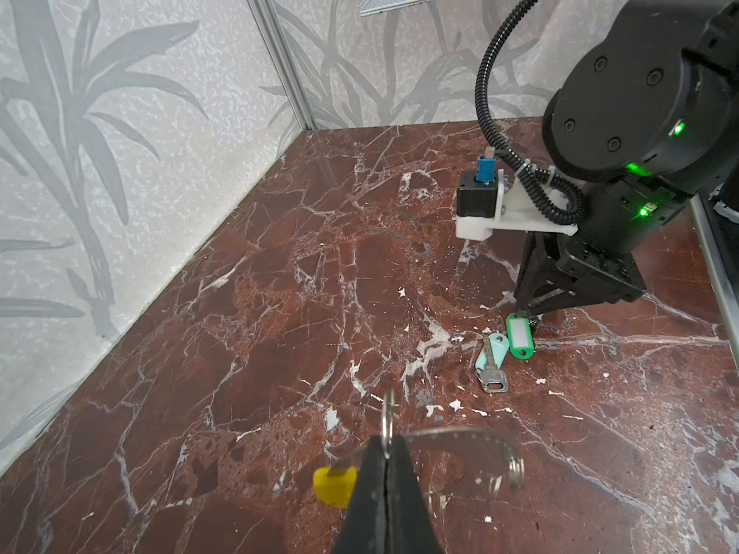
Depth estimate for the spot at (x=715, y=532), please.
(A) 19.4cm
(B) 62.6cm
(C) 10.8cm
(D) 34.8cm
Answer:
A
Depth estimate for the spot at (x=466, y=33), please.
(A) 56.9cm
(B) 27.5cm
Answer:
A
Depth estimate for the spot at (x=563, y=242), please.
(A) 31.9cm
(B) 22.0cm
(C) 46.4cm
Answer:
B
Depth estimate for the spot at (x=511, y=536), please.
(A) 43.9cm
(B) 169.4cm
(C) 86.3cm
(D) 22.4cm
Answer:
D
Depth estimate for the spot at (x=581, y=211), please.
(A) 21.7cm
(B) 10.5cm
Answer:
A
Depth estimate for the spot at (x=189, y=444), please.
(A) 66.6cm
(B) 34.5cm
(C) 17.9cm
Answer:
B
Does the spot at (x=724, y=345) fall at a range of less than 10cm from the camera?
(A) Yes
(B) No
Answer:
B
